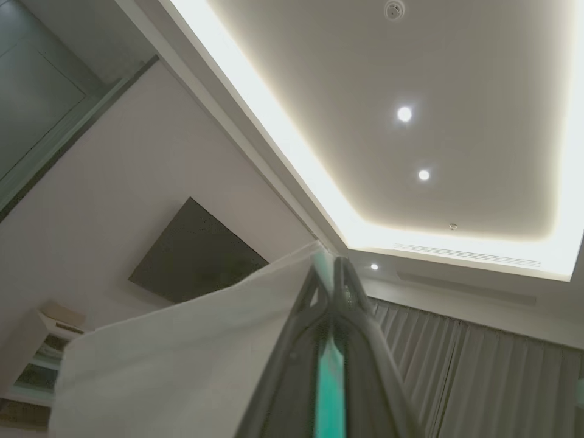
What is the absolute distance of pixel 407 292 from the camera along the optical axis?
3681 millimetres

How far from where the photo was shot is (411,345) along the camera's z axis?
332.6cm

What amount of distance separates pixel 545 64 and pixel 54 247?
2801mm

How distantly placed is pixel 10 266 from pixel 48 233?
0.25m

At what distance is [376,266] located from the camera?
3645 mm

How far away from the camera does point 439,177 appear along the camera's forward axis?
7.084ft

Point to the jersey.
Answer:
(194,359)

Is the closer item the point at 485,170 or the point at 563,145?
the point at 563,145

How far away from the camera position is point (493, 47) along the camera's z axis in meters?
1.38

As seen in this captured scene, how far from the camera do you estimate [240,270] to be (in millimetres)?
2775

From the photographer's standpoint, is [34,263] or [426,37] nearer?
[426,37]

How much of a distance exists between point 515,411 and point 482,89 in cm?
288.1

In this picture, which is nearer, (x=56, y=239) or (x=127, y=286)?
(x=56, y=239)

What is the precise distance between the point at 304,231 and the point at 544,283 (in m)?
2.38

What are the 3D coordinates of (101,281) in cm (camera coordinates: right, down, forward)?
(-122.9, 41.2, 205.4)

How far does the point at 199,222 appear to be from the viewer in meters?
2.56

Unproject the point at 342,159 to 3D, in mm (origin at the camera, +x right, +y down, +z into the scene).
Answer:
(430, -504, 2577)

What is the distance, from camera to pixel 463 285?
3.00 meters
